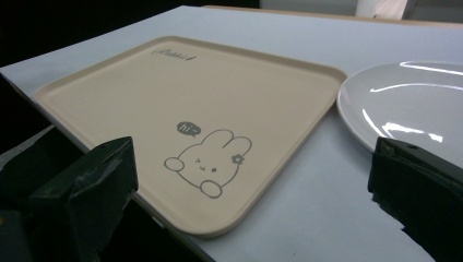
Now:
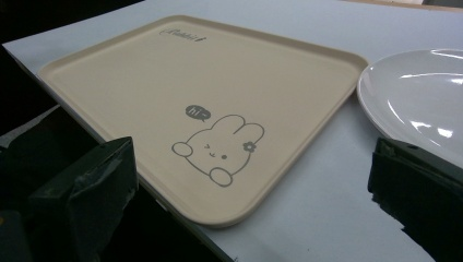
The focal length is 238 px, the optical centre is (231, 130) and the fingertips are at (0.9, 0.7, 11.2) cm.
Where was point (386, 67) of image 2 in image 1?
[362, 79]
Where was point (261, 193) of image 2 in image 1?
[249, 203]
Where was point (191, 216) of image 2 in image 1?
[183, 227]
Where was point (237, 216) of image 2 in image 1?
[226, 225]
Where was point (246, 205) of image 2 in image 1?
[234, 214]
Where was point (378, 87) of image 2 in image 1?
[355, 98]
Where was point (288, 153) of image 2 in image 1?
[274, 164]
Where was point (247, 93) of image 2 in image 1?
[235, 108]
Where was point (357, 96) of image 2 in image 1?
[337, 107]
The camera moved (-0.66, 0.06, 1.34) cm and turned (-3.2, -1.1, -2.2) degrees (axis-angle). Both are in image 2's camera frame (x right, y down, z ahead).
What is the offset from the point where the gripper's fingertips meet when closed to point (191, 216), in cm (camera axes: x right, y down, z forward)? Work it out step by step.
Match in image 1: (183, 227)
Lens distortion: small
Corrected for the turn = (183, 227) rotated by (3.2, 1.1, 2.2) degrees = (185, 210)
Shift in x = 185 − 191 = -6 px, too small to triangulate
Depth ≈ 15.8 cm
Right of the camera = (x − centre x) × depth / focal length = (191 − 231) × 15.8 / 238 = -2.7 cm
Down from the camera = (y − centre y) × depth / focal length = (216 − 130) × 15.8 / 238 = 5.7 cm
Offset = (right, down, depth) − fingertips = (-2.7, 5.7, 15.8) − (0.9, 0.7, 11.2) = (-3.6, 5.0, 4.6) cm
Between the fingers? no
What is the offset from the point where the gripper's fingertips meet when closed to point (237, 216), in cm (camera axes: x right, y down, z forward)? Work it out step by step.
Match in image 1: (226, 225)
Lens distortion: small
Corrected for the turn = (226, 225) rotated by (3.2, 1.1, 2.2) degrees = (227, 210)
Shift in x = 227 − 237 = -10 px
Pixels from centre = 227 − 231 = -4 px
Depth = (focal length × move right − pixels from centre × move ahead) / shift = (238 × (-0.66) − (-4) × 1.34) / (-10) = (-157.08 − (-5.36)) / (-10) = -151.72 / (-10) = 15.2 cm
Right of the camera = (x − centre x) × depth / focal length = (237 − 231) × 15.2 / 238 = 0.4 cm
Down from the camera = (y − centre y) × depth / focal length = (216 − 130) × 15.2 / 238 = 5.5 cm
Offset = (right, down, depth) − fingertips = (0.4, 5.5, 15.2) − (0.9, 0.7, 11.2) = (-0.5, 4.8, 4.0) cm
Between the fingers? no
